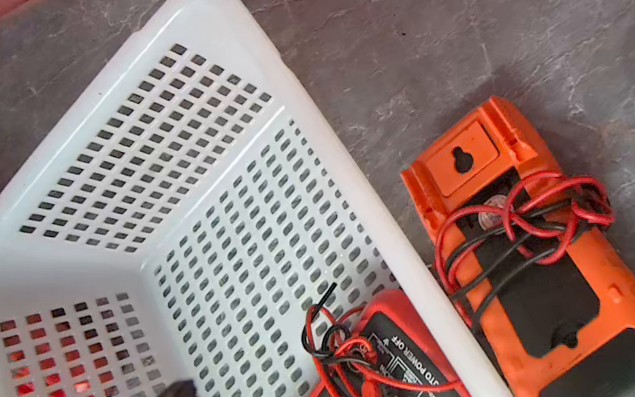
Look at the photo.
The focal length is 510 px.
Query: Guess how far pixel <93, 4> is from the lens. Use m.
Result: 0.549 meters
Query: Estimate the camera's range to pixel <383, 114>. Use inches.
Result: 14.0 inches
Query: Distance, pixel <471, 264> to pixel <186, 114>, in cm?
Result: 21.7 centimeters
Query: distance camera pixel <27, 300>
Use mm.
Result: 410 millimeters
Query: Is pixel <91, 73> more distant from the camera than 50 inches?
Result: no
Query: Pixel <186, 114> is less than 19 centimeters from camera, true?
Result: no
